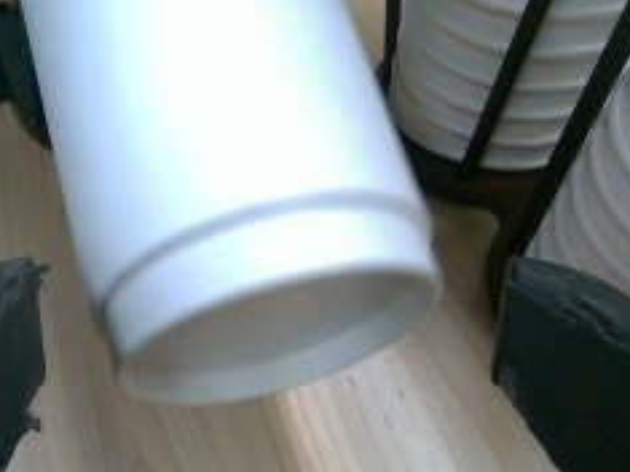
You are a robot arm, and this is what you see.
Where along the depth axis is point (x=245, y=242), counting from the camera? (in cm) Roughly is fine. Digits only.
9
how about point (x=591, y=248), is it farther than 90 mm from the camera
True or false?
true
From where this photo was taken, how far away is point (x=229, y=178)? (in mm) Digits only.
91
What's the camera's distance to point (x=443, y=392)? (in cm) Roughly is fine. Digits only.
21
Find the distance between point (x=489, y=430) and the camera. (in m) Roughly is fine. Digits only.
0.20
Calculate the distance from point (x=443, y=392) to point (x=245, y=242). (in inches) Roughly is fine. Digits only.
6
